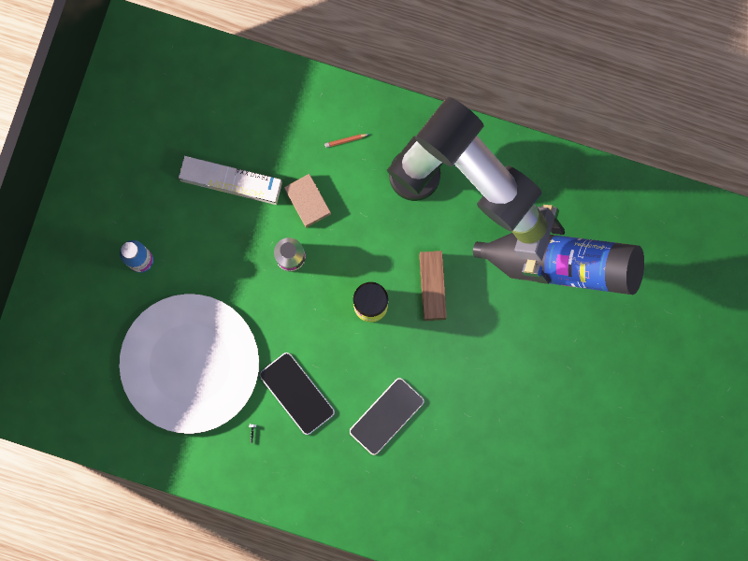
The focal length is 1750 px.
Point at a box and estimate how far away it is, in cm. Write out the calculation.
Location: (308, 200)
Edges: (296, 180), (318, 220)
Apparent size = sqrt((318 - 296)^2 + (220 - 180)^2) = 46 px
Actual size: about 8.9 cm
Distance from the camera = focal length * actual size / apparent size = 1750 * 8.9 / 46 = 338.6 cm
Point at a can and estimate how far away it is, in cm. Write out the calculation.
Location: (370, 301)
Edges: (370, 282), (370, 321)
Apparent size = 321 - 282 = 39 px
Actual size: about 7.2 cm
Distance from the camera = focal length * actual size / apparent size = 1750 * 7.2 / 39 = 323.1 cm
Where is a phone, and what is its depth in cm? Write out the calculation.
Location: (386, 416)
Edges: (361, 443), (411, 389)
Apparent size = sqrt((411 - 361)^2 + (443 - 389)^2) = 74 px
Actual size: about 14.1 cm
Distance from the camera = focal length * actual size / apparent size = 1750 * 14.1 / 74 = 333.4 cm
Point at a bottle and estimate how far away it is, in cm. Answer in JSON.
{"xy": [573, 262], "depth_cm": 308.3}
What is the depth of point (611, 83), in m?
4.110
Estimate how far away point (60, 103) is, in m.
3.307
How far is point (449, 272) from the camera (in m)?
3.386
